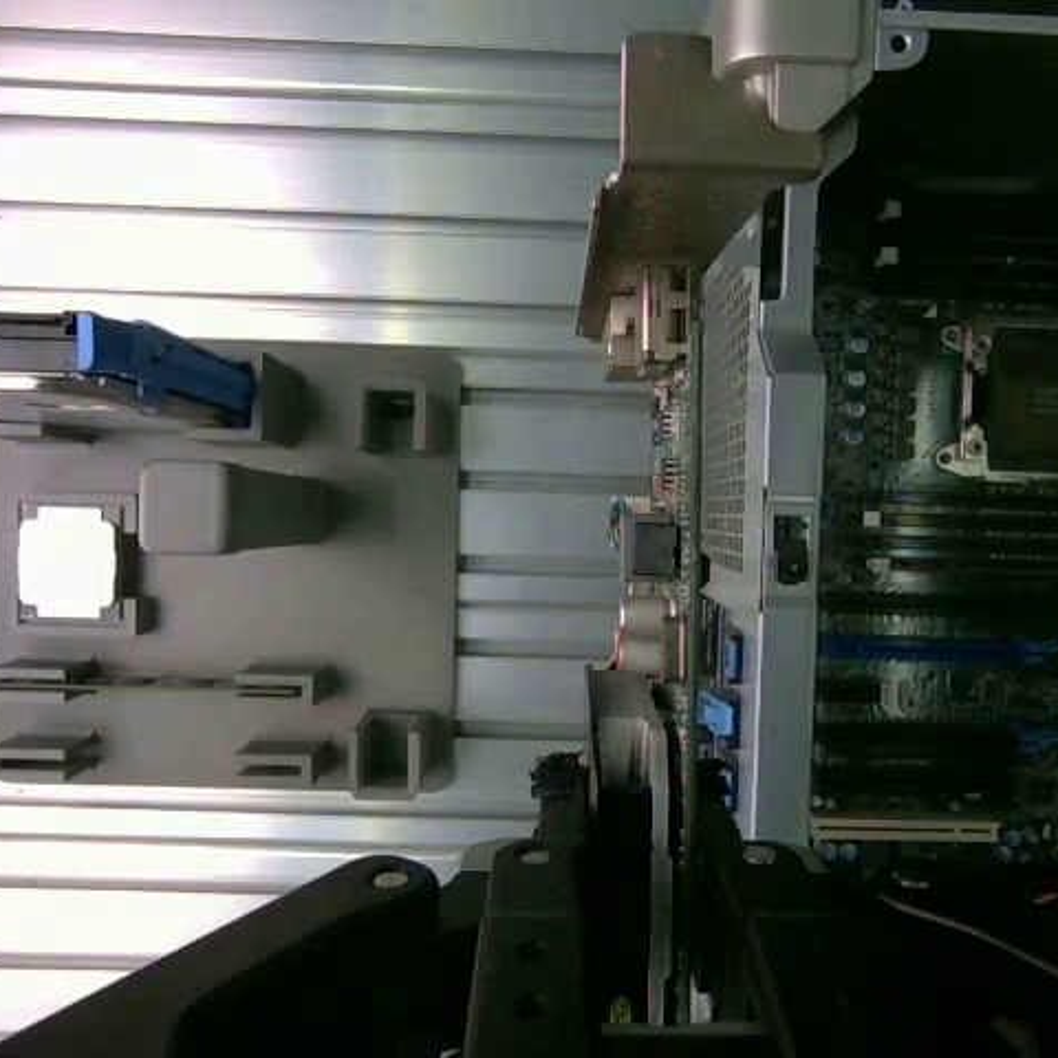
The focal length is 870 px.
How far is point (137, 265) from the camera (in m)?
0.407
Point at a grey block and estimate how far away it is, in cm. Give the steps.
Location: (199, 508)
Edge pixels: (233, 466), (233, 552)
Apparent span = 552 - 466 = 86 px
Actual span ≈ 2.7 cm
Depth = focal length * actual span / apparent span = 870 * 2.7 / 86 = 27.3 cm
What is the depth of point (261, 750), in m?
0.393
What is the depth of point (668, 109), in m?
0.105
